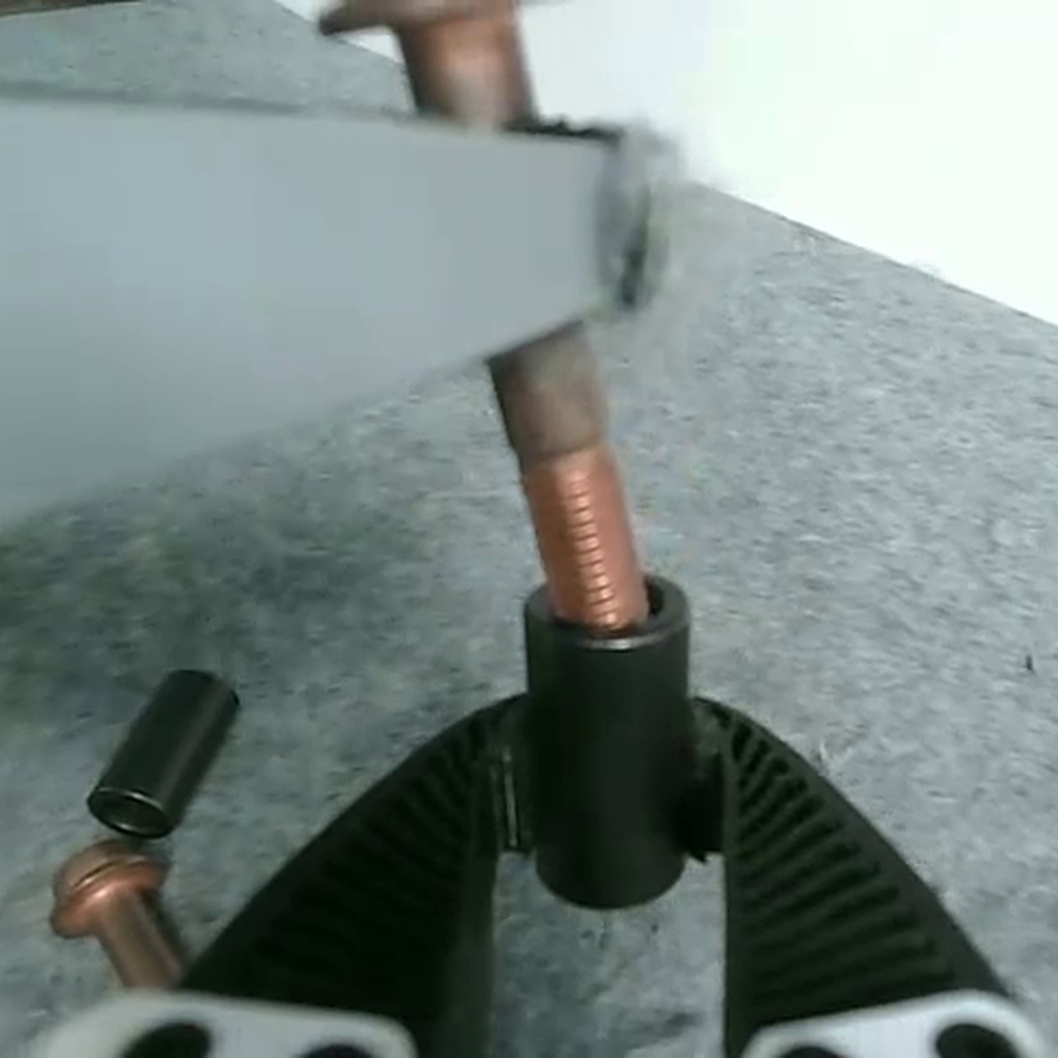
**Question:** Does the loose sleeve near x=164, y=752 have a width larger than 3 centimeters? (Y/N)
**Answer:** N.

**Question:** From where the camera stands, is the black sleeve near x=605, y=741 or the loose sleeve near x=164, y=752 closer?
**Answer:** The black sleeve.

